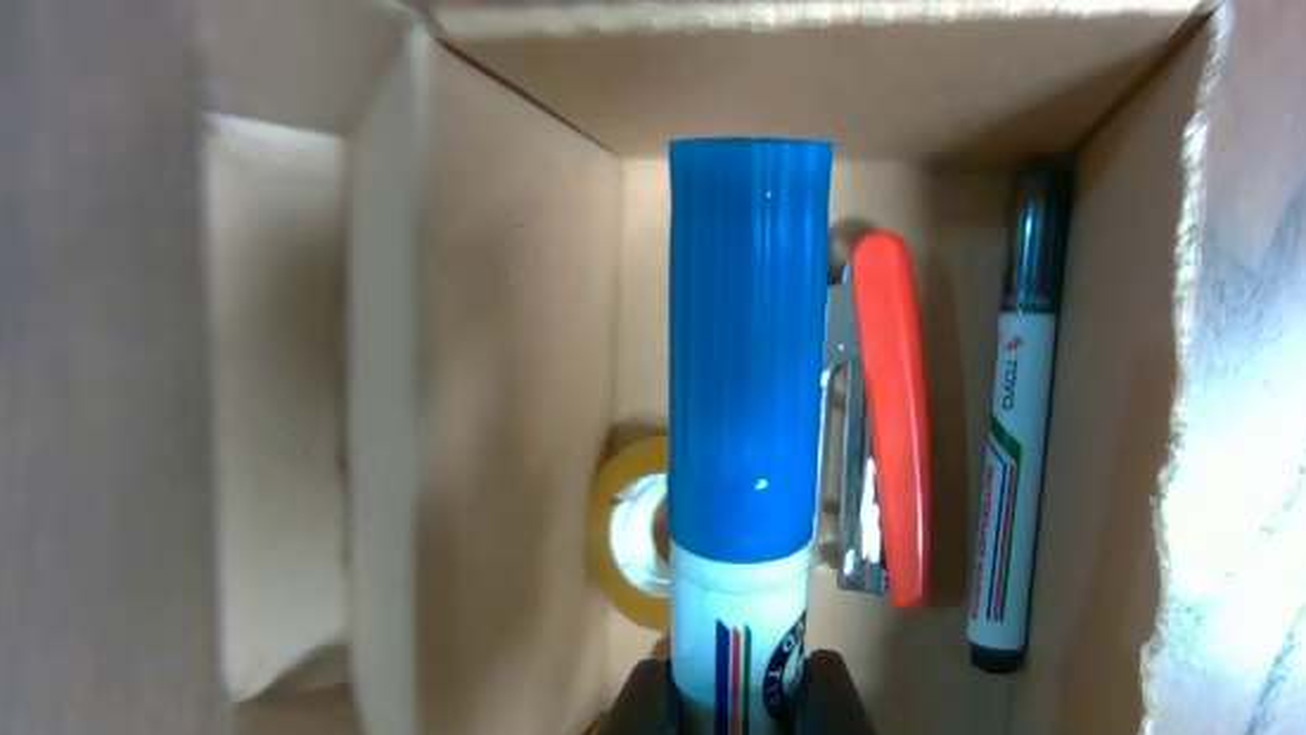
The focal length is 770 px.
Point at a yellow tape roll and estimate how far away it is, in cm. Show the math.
Pixel: (626, 513)
Edges: (627, 447), (630, 618)
Size in pixels = sqrt((630 - 627)^2 + (618 - 447)^2) = 171 px
Physical size ≈ 5.2 cm
Distance = focal length * physical size / size in pixels = 770 * 5.2 / 171 = 23.4 cm
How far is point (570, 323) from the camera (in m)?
0.216
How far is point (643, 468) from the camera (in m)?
0.228
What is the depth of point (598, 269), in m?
0.228
